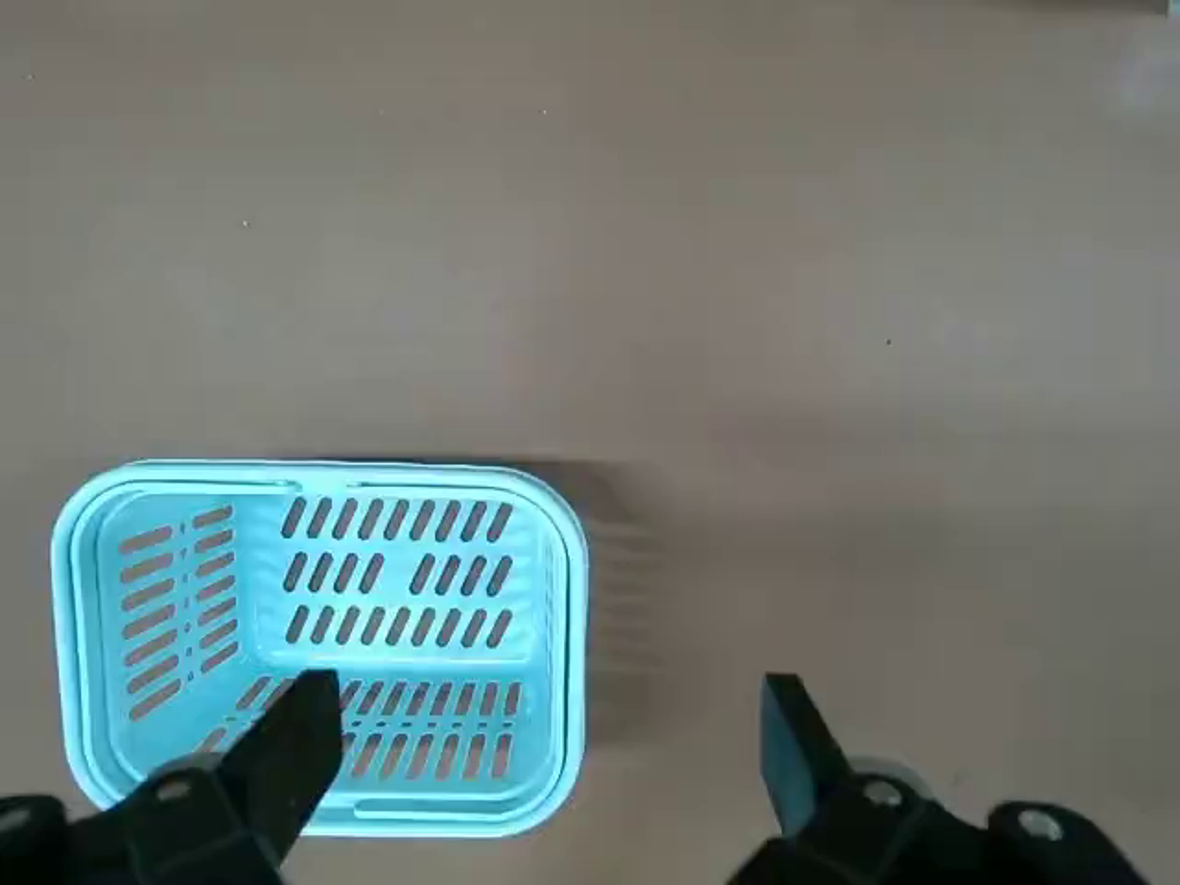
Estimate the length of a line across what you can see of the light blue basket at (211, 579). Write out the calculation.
Physical size ≈ 32.1 cm
Edge pixels: (58, 645), (583, 652)
Size in the image = √((583 − 58)² + (652 − 645)²) = 525 px
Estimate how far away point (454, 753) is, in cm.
51.0
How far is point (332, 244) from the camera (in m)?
0.577
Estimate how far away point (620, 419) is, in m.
0.596
